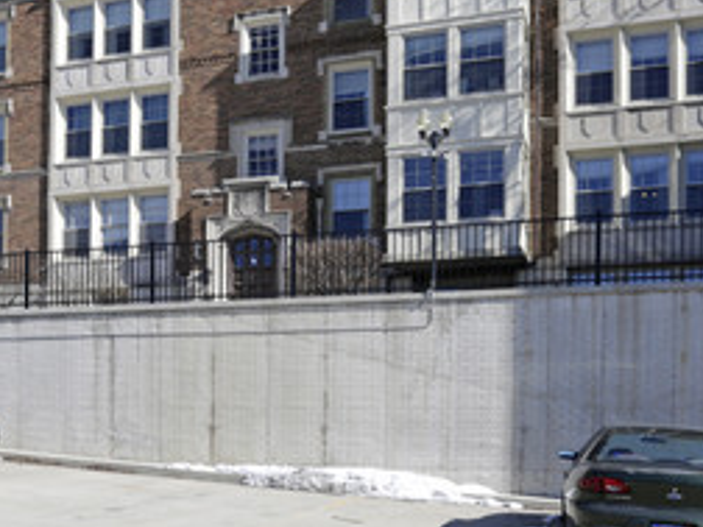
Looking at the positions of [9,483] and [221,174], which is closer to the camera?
[9,483]

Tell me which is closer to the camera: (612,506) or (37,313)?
(612,506)

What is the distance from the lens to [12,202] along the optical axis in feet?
102

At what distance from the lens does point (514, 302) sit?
17148mm

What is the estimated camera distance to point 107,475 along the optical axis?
693 inches

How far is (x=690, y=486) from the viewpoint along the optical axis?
10.4m

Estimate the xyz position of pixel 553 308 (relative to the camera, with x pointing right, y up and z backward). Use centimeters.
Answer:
(312, -69, -1694)

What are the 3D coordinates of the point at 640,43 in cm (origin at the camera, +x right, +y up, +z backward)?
(677, 521, -2561)

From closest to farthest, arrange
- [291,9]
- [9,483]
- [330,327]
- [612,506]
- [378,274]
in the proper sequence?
[612,506], [9,483], [330,327], [378,274], [291,9]

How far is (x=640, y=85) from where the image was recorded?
25.5 metres

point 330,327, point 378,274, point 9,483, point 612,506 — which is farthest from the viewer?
point 378,274

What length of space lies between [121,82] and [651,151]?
1476 centimetres

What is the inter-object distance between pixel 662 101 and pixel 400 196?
6.42 meters

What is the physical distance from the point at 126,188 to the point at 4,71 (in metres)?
6.01

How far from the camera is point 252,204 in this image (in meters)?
28.3

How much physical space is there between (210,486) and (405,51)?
13682 mm

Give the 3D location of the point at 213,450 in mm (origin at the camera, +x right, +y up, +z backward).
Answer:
(-2439, -3280, -18747)

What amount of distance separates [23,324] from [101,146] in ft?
36.2

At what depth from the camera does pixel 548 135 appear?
2609 centimetres

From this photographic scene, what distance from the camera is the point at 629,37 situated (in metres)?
25.6

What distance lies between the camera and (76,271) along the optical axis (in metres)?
26.6

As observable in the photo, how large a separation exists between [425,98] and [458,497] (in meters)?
12.6

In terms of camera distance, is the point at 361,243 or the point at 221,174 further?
the point at 221,174
